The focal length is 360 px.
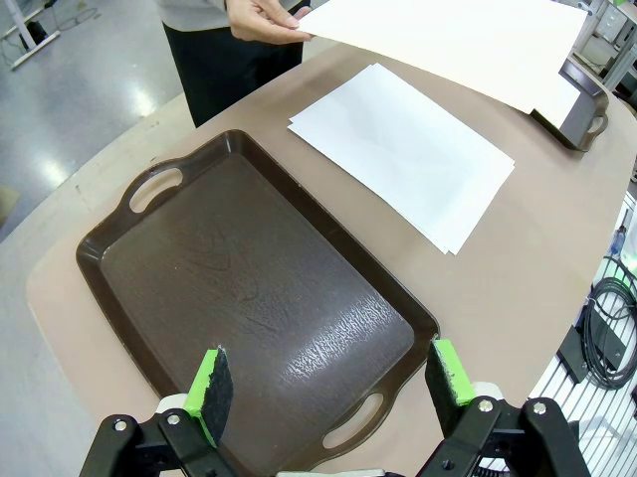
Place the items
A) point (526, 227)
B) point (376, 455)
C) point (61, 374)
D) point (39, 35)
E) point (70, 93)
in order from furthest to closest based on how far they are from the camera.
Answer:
point (39, 35), point (70, 93), point (61, 374), point (526, 227), point (376, 455)

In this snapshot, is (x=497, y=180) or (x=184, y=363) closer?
(x=184, y=363)

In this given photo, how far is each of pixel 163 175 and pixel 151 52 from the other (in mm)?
1859

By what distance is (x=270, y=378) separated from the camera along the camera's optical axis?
1.240ft

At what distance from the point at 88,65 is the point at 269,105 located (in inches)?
80.44

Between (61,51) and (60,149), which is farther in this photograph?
(61,51)

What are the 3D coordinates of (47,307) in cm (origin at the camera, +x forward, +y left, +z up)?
(39.4, 37.3, -9.0)

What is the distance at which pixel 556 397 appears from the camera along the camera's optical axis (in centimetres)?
50.8

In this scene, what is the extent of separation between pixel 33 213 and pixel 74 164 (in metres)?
0.323

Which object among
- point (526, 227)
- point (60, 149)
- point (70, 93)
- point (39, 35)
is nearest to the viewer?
point (526, 227)

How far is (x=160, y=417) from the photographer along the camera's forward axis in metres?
0.087

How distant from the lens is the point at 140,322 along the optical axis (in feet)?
1.286

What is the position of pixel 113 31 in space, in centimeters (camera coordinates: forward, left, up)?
(188.0, 138.8, 144.8)

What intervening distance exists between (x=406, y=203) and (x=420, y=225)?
0.117 ft

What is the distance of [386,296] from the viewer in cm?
41.6

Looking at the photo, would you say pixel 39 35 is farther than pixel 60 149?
Yes

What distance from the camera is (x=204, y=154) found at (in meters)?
0.465

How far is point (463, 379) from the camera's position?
107 millimetres

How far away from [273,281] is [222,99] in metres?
0.522

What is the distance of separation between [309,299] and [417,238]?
0.161m

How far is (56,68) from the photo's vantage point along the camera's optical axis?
5.732 ft

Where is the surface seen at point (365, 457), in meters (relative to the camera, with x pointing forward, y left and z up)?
(0.352, -0.055, -0.242)

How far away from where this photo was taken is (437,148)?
1.677 feet
